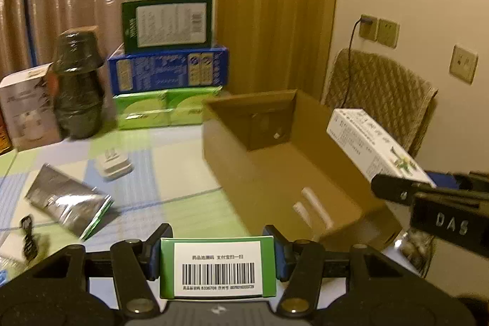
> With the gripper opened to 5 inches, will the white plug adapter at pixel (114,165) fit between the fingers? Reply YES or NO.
YES
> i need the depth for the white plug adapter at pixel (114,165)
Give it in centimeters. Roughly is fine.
Somewhere near 46 centimeters.
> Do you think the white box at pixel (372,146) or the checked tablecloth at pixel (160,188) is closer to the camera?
The white box, it seems.
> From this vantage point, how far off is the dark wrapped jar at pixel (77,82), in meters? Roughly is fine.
Looks like 0.51 meters.
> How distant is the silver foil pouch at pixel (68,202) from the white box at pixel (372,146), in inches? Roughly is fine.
I get 16 inches.
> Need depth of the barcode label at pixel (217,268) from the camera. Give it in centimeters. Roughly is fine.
That's 11 centimeters.
